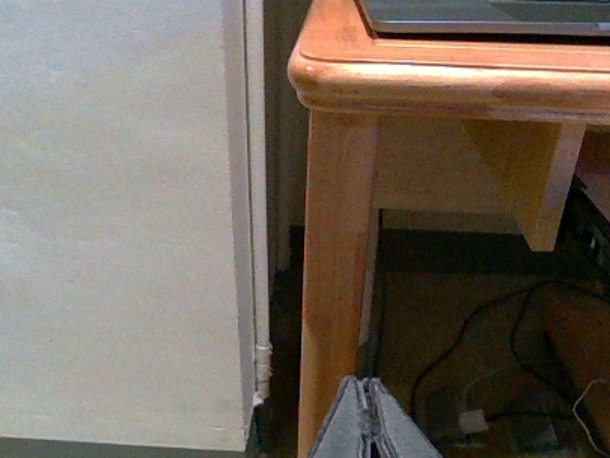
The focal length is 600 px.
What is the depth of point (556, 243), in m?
0.35
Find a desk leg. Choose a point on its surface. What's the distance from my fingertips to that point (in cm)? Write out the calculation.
Where the fingertips would meet: at (357, 400), depth: about 10.2 cm
Desk leg: at (341, 158), depth: about 33.6 cm
Ahead = object depth - fingertip depth = 33.6 - 10.2 = 23.4 cm
Right of the fingertips: about 1.1 cm
Down from the fingertips: about -8.6 cm
Straight-line distance = sqrt(ahead^2 + right^2 + down^2) = sqrt(23.4^2 + 1.1^2 + (-8.6)^2) = 25.0 cm
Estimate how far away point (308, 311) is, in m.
0.40
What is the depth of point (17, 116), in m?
0.64
